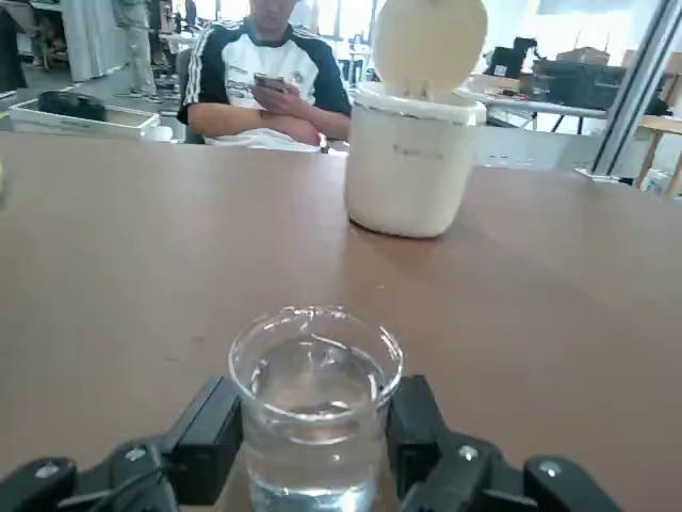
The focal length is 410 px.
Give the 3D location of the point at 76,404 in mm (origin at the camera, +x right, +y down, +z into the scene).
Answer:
(-134, 72, 204)

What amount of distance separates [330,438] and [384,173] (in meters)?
0.31

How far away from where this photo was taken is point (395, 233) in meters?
0.42

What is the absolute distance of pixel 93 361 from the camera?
23.1 centimetres

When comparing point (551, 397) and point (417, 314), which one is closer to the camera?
point (551, 397)

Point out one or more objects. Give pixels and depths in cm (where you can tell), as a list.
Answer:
- measuring cup (314, 400)
- seated person (268, 92): 105.4 cm

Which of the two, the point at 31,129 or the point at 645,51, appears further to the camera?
the point at 31,129

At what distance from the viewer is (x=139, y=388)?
8.58 inches

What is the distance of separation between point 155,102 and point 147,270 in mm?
4541

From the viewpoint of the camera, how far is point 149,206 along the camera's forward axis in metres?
0.42

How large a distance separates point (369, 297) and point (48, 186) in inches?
14.54

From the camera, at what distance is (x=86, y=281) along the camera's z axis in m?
0.30

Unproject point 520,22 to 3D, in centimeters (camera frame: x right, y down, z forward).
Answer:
(201.4, -271.5, 466.9)

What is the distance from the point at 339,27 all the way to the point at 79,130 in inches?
147.51

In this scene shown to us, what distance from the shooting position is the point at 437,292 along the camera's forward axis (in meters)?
0.34

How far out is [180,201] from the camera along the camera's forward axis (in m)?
0.45

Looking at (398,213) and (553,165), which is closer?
(398,213)

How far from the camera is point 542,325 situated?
1.048ft
